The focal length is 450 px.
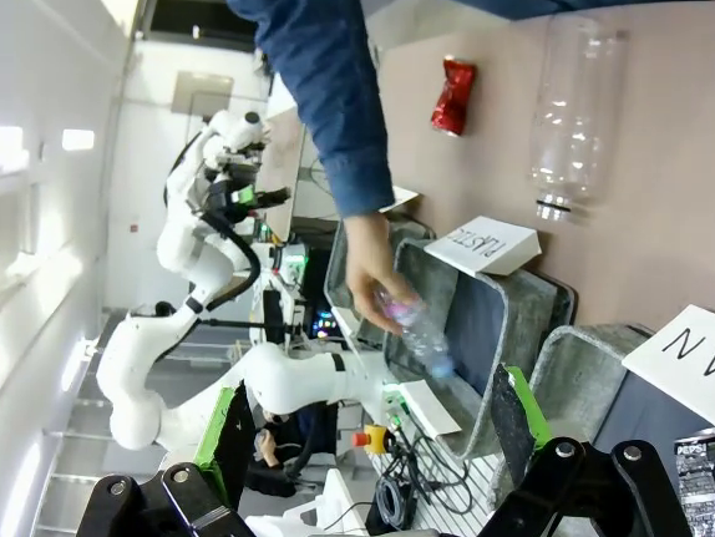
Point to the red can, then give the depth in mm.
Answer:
(452,94), 697 mm

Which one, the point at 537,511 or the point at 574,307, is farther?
the point at 574,307

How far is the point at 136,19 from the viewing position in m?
4.740

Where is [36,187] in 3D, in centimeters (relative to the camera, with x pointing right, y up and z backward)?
(-236.9, 61.8, -273.8)

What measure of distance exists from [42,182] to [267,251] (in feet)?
7.441

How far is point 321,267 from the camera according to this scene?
209.5 cm

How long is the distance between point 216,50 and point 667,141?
6.142 m

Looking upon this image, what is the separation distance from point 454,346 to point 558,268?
0.788ft

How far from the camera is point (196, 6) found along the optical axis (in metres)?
5.139

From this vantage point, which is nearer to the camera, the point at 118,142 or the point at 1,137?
the point at 1,137

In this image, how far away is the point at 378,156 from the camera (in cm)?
51.4

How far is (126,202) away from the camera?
526.5cm

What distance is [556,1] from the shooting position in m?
0.481

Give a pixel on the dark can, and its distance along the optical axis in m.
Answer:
(701, 491), 0.252 m

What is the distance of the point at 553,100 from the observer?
1.717 feet

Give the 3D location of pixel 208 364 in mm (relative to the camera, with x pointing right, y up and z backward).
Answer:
(-1775, -1137, -5137)

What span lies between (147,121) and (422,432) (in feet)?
18.288

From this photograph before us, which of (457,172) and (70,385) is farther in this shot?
(70,385)

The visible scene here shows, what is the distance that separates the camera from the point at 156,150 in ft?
17.410
